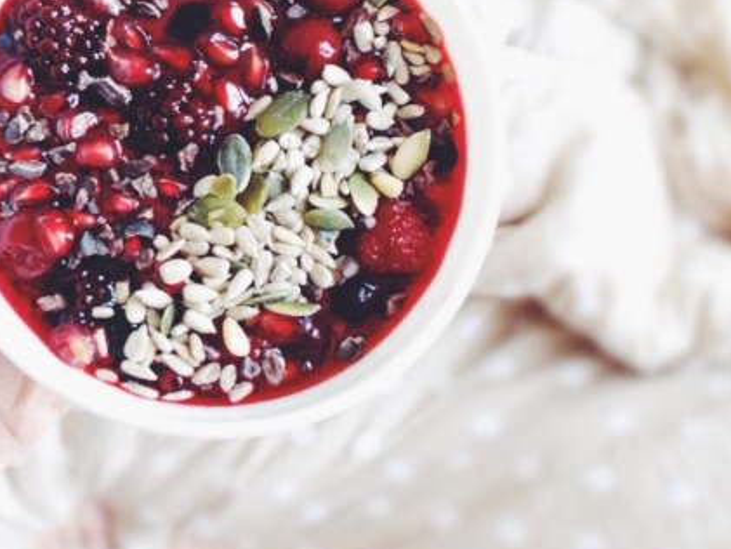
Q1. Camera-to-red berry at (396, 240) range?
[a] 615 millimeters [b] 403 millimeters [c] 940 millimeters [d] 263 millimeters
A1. b

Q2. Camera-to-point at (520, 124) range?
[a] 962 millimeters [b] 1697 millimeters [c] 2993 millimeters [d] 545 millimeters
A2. d

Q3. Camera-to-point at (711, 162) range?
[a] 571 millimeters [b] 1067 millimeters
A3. a

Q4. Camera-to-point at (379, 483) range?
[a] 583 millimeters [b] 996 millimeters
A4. a

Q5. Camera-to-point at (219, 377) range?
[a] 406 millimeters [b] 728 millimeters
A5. a

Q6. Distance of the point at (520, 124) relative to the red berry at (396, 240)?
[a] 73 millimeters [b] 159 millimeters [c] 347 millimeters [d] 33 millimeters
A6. b

